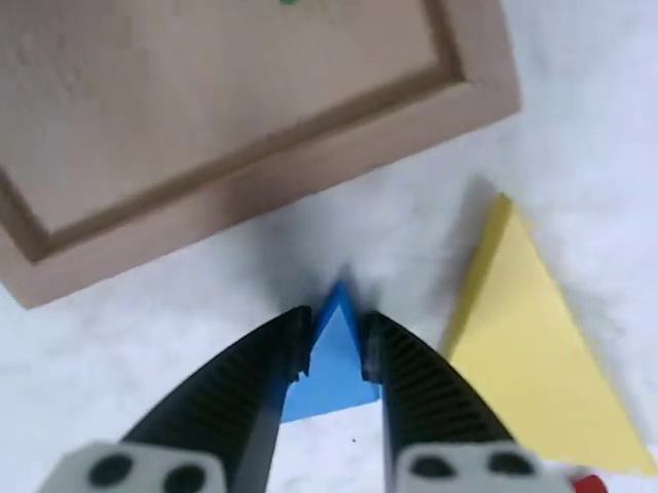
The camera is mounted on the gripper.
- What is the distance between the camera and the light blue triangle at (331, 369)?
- 118 mm
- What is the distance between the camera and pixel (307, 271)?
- 122 mm
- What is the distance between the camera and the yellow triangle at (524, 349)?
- 125 mm
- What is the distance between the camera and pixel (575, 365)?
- 128 mm
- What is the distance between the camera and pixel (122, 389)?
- 137 mm
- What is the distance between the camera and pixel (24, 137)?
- 102 mm
